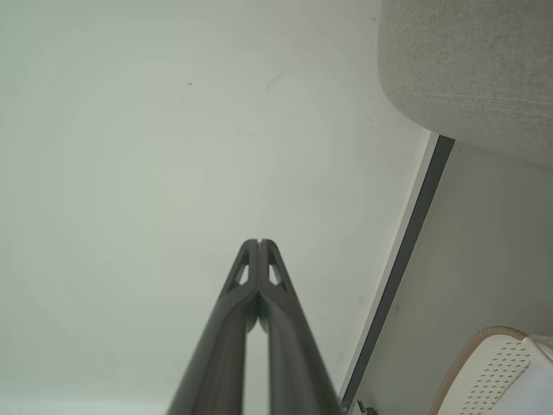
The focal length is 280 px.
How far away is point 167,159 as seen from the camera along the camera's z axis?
609mm

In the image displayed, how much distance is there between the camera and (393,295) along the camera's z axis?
83.4cm

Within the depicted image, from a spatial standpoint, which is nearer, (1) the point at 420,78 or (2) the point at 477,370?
(1) the point at 420,78

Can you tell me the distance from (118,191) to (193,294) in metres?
0.336

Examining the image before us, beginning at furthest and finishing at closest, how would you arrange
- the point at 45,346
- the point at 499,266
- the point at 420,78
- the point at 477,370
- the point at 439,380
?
the point at 45,346 → the point at 439,380 → the point at 499,266 → the point at 477,370 → the point at 420,78

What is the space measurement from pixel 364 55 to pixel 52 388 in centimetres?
132.3

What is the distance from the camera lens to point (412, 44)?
0.278 metres

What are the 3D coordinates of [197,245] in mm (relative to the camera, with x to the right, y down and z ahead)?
(-207, 98, 698)

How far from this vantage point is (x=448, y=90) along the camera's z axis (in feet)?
0.823

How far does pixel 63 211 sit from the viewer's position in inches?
24.37

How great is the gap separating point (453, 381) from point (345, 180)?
43.8 centimetres

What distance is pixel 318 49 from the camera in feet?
1.862

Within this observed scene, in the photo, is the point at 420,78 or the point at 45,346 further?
the point at 45,346

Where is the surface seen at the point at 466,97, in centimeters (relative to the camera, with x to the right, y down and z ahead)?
(15.0, -8.7, 23.3)

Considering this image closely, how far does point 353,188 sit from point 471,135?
413mm

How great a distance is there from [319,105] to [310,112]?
23 millimetres

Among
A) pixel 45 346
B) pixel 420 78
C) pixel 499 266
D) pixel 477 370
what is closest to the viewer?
pixel 420 78

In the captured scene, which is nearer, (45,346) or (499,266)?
(499,266)

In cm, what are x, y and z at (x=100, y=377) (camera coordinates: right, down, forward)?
(-58.5, 56.3, 83.6)

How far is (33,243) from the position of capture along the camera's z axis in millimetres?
635

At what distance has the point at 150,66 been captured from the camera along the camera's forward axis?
539mm

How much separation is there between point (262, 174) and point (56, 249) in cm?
54.8

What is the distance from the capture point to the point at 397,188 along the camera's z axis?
27.72 inches
